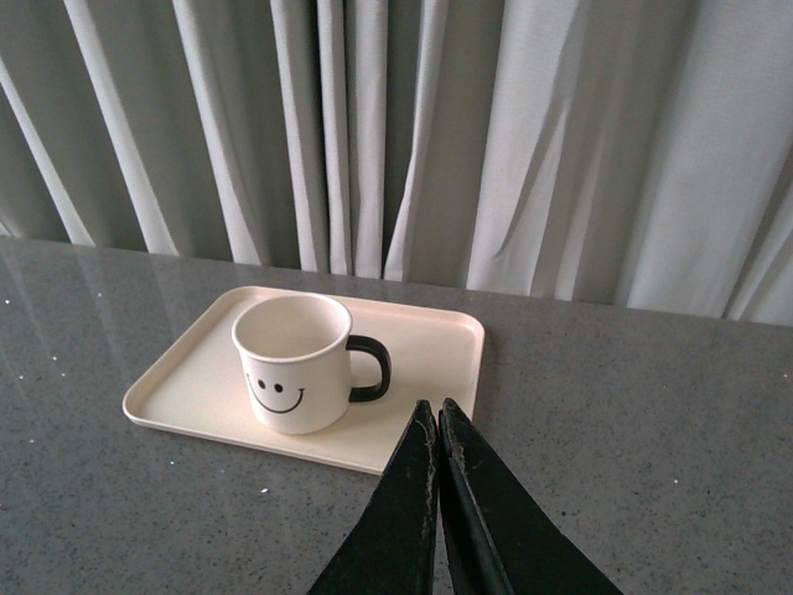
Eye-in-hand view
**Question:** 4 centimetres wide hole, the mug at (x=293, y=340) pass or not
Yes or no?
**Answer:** no

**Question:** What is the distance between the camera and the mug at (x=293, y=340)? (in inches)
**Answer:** around 17.7 inches

